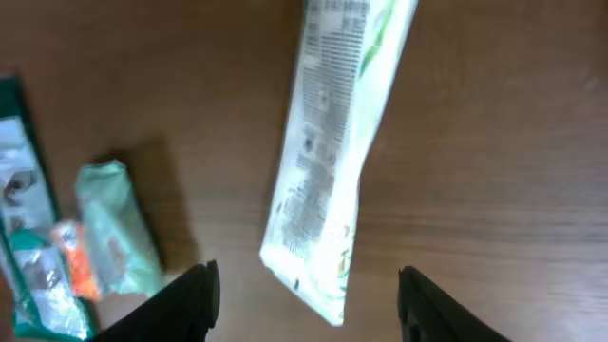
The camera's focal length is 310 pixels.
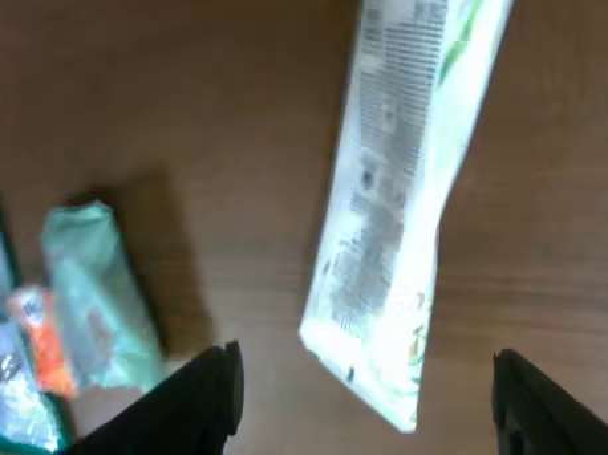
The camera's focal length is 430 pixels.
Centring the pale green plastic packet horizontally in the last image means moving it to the right.
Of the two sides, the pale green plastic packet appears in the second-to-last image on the left.
